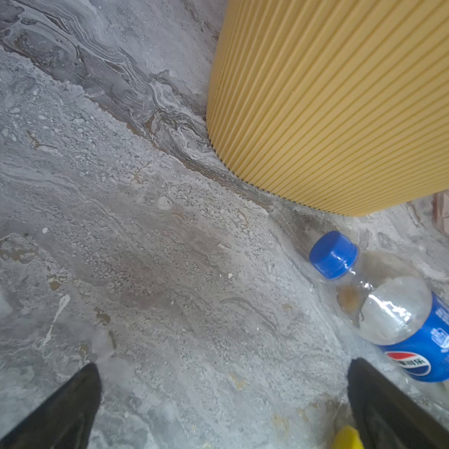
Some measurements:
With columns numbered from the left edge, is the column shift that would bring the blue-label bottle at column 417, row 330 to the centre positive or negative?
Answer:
negative
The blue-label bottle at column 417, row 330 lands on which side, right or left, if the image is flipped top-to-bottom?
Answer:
right
